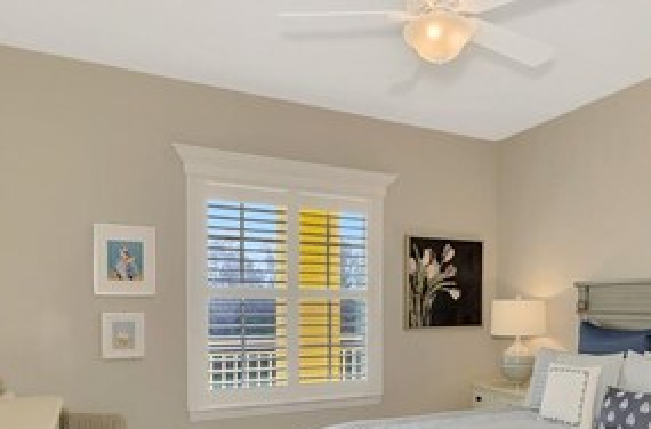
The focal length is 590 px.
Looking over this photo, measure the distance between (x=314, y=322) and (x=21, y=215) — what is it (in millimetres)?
1859

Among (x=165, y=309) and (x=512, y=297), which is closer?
(x=165, y=309)

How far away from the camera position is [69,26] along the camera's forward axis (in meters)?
3.47

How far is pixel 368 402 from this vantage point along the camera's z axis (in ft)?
14.1

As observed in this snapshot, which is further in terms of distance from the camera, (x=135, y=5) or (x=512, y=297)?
(x=512, y=297)

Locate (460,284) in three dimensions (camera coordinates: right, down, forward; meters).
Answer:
(1.13, 0.59, 4.71)

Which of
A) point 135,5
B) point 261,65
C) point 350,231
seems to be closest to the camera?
point 135,5

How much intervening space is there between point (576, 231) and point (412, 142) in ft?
4.74

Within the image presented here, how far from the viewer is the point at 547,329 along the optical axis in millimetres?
4208

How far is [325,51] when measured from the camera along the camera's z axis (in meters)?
3.49

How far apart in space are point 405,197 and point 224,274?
1497mm

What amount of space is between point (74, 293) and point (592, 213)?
11.1 feet

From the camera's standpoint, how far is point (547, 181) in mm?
4407

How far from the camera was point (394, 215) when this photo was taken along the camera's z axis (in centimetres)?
455

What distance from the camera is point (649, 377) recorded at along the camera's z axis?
2.63 meters

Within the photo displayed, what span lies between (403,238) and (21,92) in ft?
8.37

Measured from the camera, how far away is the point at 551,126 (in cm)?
442

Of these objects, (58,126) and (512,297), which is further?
(512,297)

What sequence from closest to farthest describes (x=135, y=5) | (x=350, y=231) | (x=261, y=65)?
(x=135, y=5)
(x=261, y=65)
(x=350, y=231)

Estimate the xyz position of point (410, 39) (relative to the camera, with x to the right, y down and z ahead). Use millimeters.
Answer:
(323, -604, 2189)

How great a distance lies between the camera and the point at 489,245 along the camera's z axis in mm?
4873

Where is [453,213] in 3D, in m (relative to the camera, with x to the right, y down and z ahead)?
(1.07, 0.01, 4.76)

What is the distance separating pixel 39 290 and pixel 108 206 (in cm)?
62
